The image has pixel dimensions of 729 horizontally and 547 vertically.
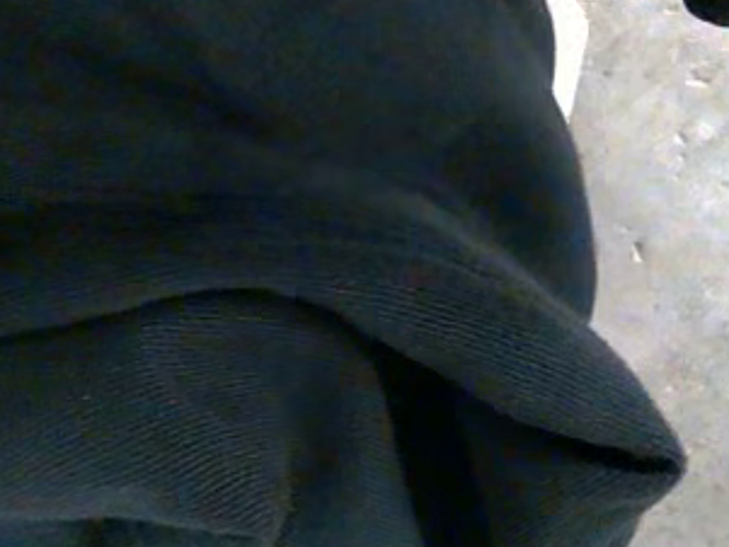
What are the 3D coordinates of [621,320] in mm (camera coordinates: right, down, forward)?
(175, 32, 660)

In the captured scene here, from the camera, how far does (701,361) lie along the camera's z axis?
660mm

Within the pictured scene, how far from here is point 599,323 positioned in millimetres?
665

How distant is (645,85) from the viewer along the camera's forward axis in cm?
57.9

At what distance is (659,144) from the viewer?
1.950 ft

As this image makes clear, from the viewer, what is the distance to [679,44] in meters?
0.562

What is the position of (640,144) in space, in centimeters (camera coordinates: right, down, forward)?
(17.1, -8.1, 59.8)

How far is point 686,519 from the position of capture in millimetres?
727

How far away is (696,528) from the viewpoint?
0.730 m

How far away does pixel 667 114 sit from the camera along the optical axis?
58.4cm

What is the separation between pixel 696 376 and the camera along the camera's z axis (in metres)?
0.666
